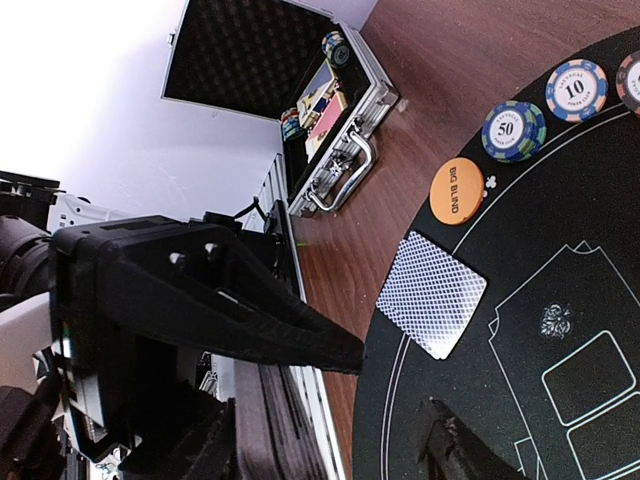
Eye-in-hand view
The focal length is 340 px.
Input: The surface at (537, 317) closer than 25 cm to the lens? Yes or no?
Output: yes
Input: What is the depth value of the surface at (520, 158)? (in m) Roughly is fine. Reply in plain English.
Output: From the viewpoint of this photo, the surface at (520, 158) is 0.18 m away.
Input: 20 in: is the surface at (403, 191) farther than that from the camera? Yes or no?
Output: no
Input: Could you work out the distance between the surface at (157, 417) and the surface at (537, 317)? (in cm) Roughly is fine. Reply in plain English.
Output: The surface at (157, 417) and the surface at (537, 317) sit about 20 cm from each other.
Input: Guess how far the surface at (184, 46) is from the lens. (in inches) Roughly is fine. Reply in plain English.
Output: The surface at (184, 46) is at a depth of 16 in.
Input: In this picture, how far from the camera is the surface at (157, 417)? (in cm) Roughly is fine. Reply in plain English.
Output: The estimated depth of the surface at (157, 417) from the camera is 12 cm.
